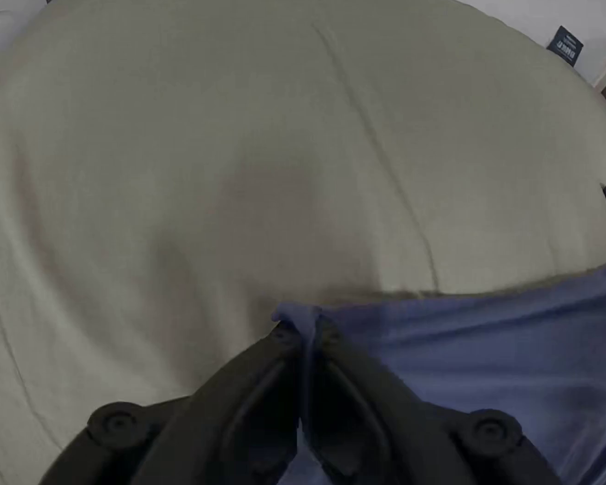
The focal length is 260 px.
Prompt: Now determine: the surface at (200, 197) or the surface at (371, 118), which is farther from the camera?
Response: The surface at (371, 118)

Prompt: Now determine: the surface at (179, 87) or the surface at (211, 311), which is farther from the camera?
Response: The surface at (179, 87)

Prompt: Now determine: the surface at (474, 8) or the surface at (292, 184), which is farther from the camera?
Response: The surface at (474, 8)

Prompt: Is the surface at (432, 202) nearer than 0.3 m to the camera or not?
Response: Yes

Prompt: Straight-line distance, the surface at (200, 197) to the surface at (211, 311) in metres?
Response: Around 0.061 m

